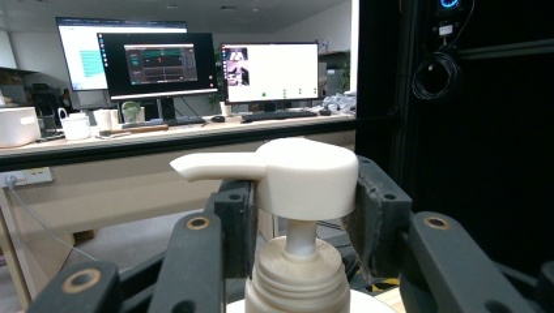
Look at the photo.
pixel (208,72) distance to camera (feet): 5.4
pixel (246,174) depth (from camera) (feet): 0.3
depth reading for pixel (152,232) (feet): 6.3
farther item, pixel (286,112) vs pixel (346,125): pixel (286,112)
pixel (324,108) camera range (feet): 5.9
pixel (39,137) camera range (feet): 4.2
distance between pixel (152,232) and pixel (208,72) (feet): 3.8
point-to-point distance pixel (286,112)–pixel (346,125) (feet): 2.1
